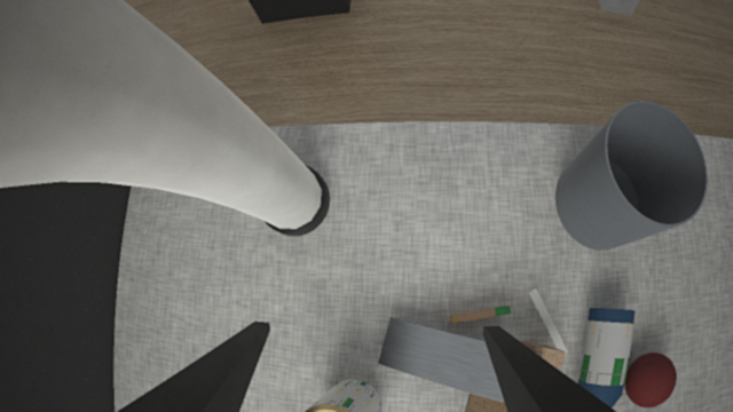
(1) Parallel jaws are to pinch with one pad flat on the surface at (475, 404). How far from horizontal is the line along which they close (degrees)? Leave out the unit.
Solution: 89
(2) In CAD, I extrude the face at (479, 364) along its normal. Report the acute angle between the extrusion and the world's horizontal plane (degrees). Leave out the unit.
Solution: 68
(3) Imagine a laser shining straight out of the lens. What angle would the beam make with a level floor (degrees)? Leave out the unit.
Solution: 73
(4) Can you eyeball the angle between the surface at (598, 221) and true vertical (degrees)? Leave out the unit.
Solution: 0
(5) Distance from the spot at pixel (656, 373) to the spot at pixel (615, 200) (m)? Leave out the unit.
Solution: 0.210
